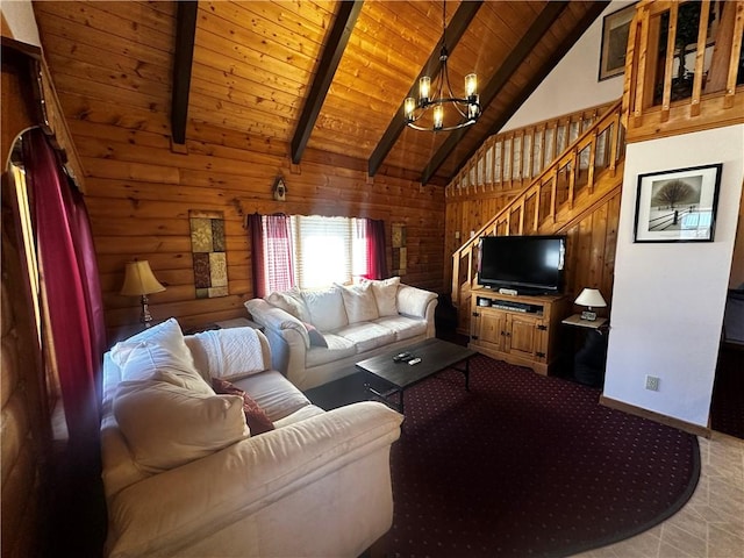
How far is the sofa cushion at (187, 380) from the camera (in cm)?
140.4
